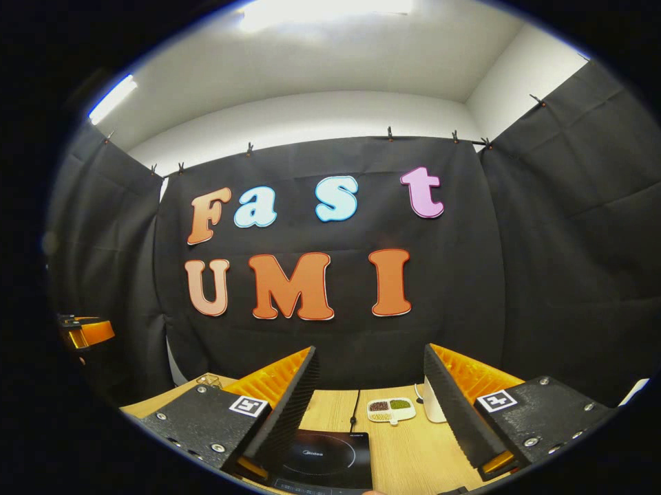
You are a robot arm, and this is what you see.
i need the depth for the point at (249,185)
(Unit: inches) Looks like 45.1in.
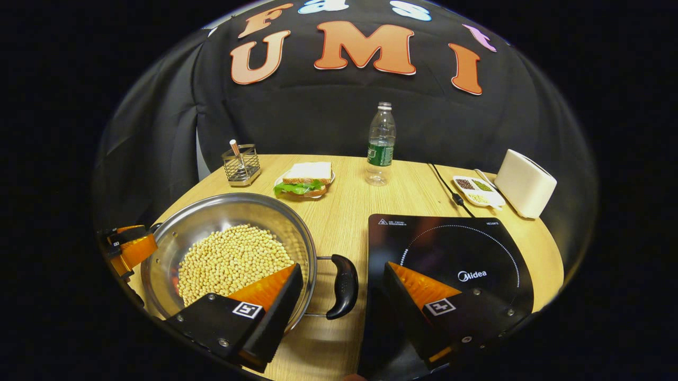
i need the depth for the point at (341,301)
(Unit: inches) Looks like 4.7in.
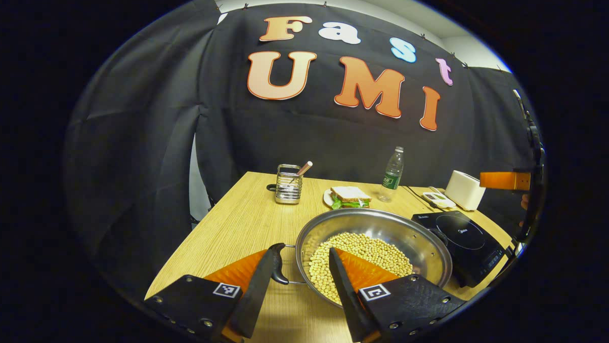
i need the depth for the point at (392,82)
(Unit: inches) Looks like 23.7in.
